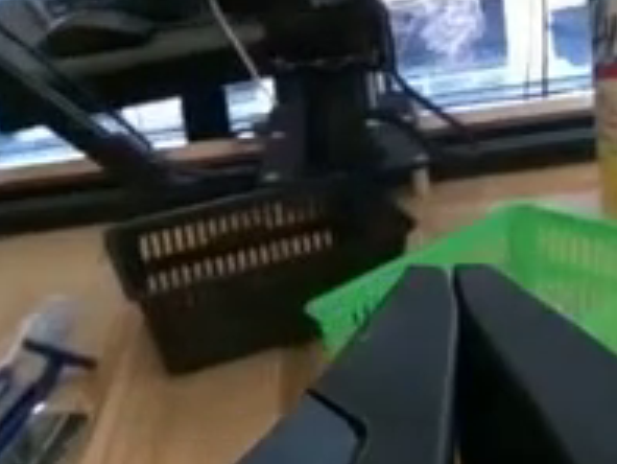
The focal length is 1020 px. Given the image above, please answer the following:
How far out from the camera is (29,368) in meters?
0.570

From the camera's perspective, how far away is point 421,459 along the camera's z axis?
0.217 ft

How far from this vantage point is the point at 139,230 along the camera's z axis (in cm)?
60.7

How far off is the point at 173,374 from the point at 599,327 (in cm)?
22.4

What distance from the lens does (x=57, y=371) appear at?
0.552 m

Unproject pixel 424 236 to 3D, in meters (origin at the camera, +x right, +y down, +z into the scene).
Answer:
(0.077, 0.002, 0.672)

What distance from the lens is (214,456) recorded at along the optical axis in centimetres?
46.7

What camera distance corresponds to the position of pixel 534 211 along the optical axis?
0.530 meters

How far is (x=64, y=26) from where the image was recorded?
3.445 ft

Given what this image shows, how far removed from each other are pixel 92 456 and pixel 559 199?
36.7 cm

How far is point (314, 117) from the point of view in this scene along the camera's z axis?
740 millimetres

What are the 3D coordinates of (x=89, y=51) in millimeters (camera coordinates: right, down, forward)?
(-222, -185, 1040)

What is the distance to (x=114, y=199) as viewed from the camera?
0.772 metres

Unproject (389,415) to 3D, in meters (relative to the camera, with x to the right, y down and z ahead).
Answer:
(0.006, 0.012, 0.072)

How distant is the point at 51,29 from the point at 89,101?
29.3cm

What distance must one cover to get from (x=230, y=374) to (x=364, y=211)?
134 millimetres
